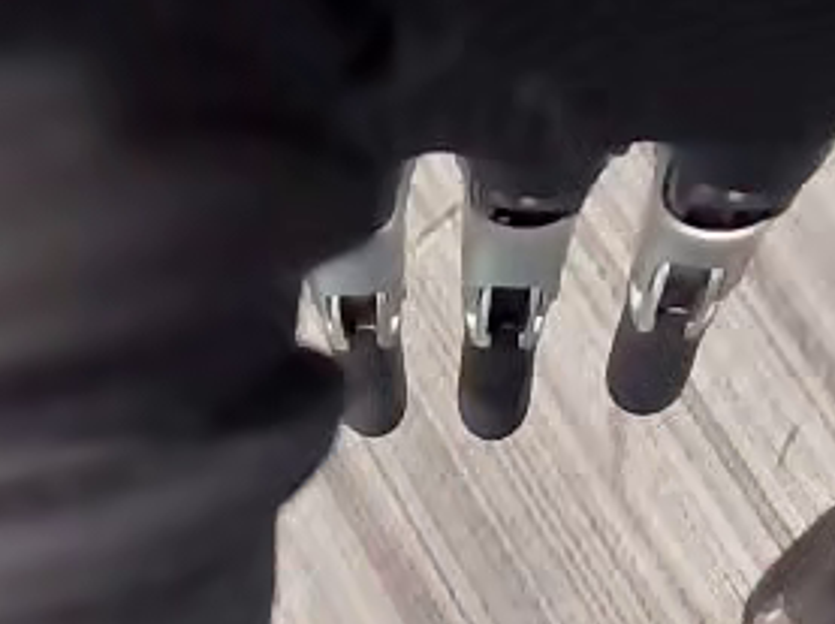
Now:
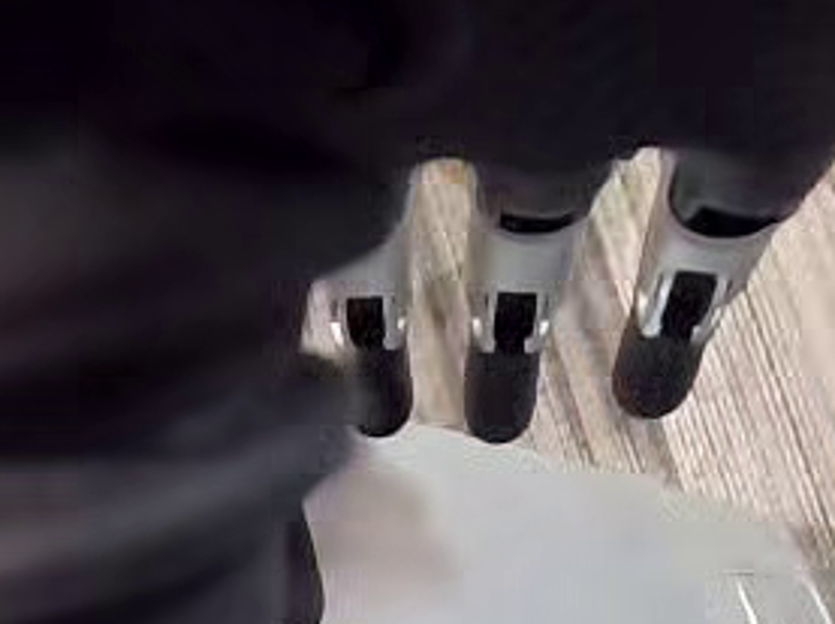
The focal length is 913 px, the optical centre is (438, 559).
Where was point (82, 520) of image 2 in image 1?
on the gripper
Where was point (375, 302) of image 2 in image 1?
on the gripper
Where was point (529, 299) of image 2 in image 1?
on the gripper
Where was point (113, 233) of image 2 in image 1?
on the gripper
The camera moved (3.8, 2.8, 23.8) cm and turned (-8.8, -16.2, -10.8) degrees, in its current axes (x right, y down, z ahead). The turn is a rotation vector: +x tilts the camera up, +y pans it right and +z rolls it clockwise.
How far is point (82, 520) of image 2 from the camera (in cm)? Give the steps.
In image 1: it moves with the camera, so can't triangulate
Estimated depth ≈ 5.4 cm
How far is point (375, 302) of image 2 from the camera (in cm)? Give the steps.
In image 1: it moves with the camera, so can't triangulate
Estimated depth ≈ 15.2 cm
